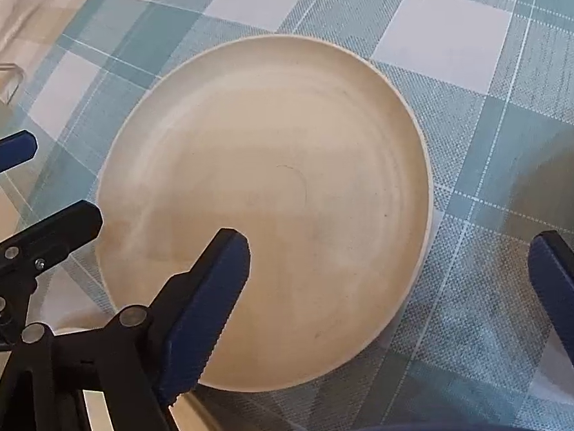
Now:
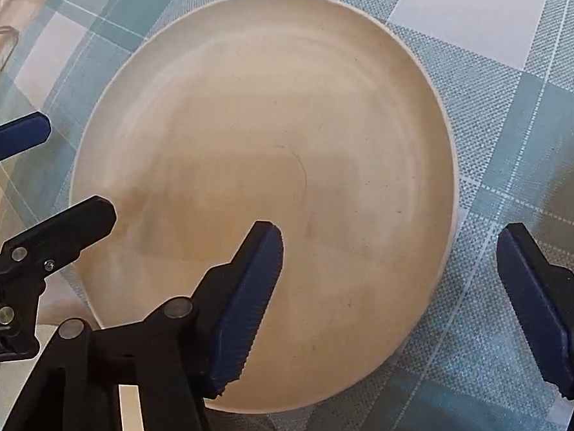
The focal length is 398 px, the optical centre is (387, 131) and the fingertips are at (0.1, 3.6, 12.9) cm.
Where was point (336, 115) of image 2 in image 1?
[328, 138]
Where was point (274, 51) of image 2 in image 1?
[274, 86]
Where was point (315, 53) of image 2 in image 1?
[308, 88]
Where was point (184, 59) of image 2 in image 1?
[194, 95]
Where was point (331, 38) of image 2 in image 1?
[322, 74]
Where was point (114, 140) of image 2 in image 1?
[131, 166]
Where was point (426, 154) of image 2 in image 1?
[405, 168]
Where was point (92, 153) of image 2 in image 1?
[113, 176]
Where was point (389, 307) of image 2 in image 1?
[374, 298]
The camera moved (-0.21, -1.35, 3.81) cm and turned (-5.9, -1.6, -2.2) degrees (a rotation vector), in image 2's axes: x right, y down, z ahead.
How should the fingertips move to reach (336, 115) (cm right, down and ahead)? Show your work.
Same point in image 1: (328, 138)
Lens distortion: small
With the camera's turn undone = (328, 138) rotated by (5.9, 1.6, 2.2) degrees = (340, 95)
Shift in y = 95 - 115 = -20 px
Pixels from centre = 95 - 131 = -36 px
Depth = (focal length * move down - pixels from centre * move ahead) / shift = (398 * (-1.35) - (-36) * 3.81) / (-20) = (-537.3 - (-137.16)) / (-20) = -400.14 / (-20) = 20.0 cm
Right of the camera = (x - centre x) * depth / focal length = (336 - 387) * 20.0 / 398 = -2.6 cm
Down from the camera = (y - centre y) * depth / focal length = (115 - 131) * 20.0 / 398 = -0.8 cm
From the fingertips = (right, down, depth) - fingertips = (-2.6, -0.8, 20.0) - (0.1, 3.6, 12.9) = (-2.7, -4.4, 7.1) cm
Between the fingers? no
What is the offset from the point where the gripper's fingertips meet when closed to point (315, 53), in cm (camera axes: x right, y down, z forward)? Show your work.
Same point in image 1: (308, 88)
Lens distortion: too large to triangulate
Depth ~ 21.0 cm
Right of the camera = (x - centre x) * depth / focal length = (315 - 387) * 21.0 / 398 = -3.8 cm
Down from the camera = (y - centre y) * depth / focal length = (53 - 131) * 21.0 / 398 = -4.1 cm
From the fingertips = (right, down, depth) - fingertips = (-3.8, -4.1, 21.0) - (0.1, 3.6, 12.9) = (-3.9, -7.7, 8.1) cm
Between the fingers? no
